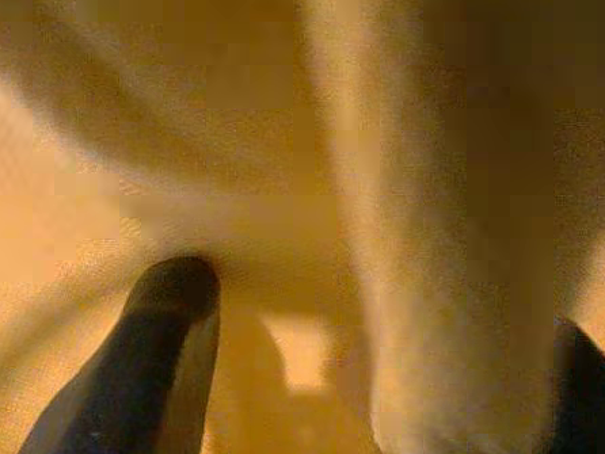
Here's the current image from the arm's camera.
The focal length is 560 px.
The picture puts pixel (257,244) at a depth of 9.0 centimeters.
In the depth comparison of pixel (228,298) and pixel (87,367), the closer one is pixel (87,367).
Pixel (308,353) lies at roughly 10.8 centimeters from the camera.
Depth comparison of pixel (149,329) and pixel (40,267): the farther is pixel (40,267).
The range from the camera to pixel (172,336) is 7.1 centimeters.
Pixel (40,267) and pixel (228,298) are 3.4 centimeters apart.
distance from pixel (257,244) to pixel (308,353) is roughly 3.0 centimeters
